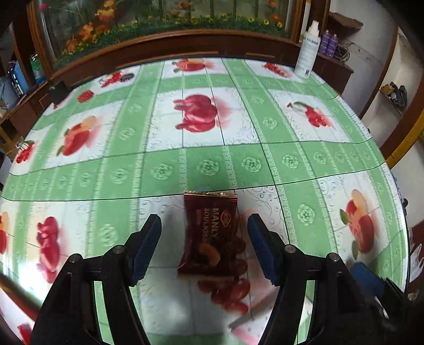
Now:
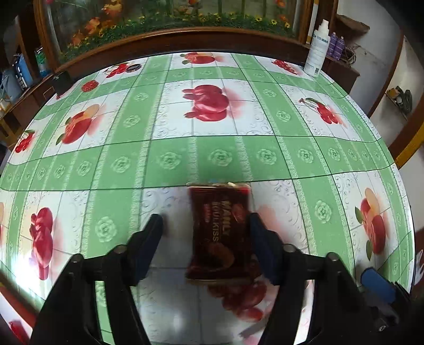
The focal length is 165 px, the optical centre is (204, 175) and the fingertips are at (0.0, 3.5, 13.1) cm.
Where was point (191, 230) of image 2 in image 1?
[183, 233]
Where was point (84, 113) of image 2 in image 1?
[82, 125]
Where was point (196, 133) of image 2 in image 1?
[186, 145]
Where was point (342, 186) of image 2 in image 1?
[327, 189]
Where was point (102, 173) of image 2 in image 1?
[102, 184]
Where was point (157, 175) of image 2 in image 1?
[151, 185]
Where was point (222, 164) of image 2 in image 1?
[209, 174]
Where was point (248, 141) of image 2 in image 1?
[234, 150]
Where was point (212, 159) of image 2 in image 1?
[200, 169]
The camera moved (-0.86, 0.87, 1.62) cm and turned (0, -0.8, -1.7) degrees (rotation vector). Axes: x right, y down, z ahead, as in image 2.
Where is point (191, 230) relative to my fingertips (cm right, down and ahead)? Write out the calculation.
In image 1: (183, 233)
Lens distortion: small
Corrected for the turn = (183, 233) rotated by (0, 0.8, 1.7) degrees = (184, 232)
Shift in x = 184 - 191 = -7 px, too small to triangulate
Estimated depth ≈ 11.8 cm
Right of the camera ≈ -1.0 cm
Down from the camera ≈ 4.1 cm
From the fingertips = (right, down, depth) - fingertips = (-1.0, 4.1, 11.8) - (0.0, 3.5, 13.1) = (-1.0, 0.6, -1.3) cm
Between the fingers? yes
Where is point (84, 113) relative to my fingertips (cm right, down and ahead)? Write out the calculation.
In image 1: (82, 125)
Lens distortion: too large to triangulate
Estimated depth ≈ 20.1 cm
Right of the camera ≈ -19.4 cm
Down from the camera ≈ -10.1 cm
From the fingertips = (right, down, depth) - fingertips = (-19.4, -10.1, 20.1) - (0.0, 3.5, 13.1) = (-19.4, -13.6, 7.0) cm
Between the fingers? no
